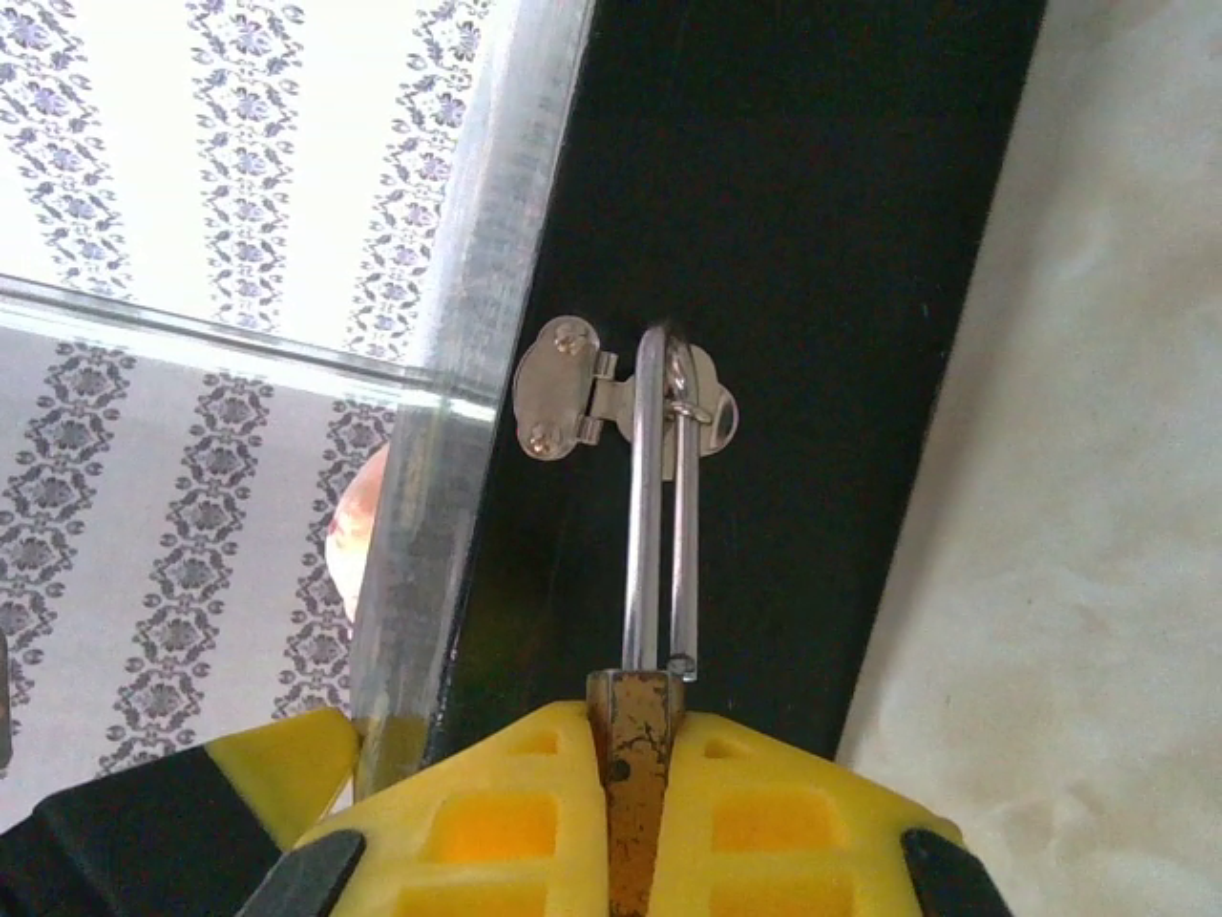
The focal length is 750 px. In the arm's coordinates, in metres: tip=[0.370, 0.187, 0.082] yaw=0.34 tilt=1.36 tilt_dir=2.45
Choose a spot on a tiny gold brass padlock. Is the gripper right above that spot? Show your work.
Tiny gold brass padlock: pixel (636, 717)
Going straight down, the gripper lands at: (1028, 781)
Offset right in the picture: about 0.012 m, ignoring height (the point only appears left of the landing spot because of the viewpoint)
Offset up in the picture: about 0.001 m
Picture right, in the arm's axes = (cos(yaw), sin(yaw)) = (cos(0.34), sin(0.34)) = (0.943, 0.333)
Picture up, in the arm's axes = (-sin(yaw), cos(yaw)) = (-0.333, 0.943)
Move = offset right * picture right + offset up * picture up = 0.012 * (0.943, 0.333) + 0.001 * (-0.333, 0.943) = (0.011, 0.005) m
Target = tip + move = (0.370, 0.187) + (0.011, 0.005) = (0.381, 0.192) m
Distance to move = sqrt(0.011^2 + 0.005^2) = 0.012 m
Lined up (within 0.02 m)? 0.012 < 0.02, so yes
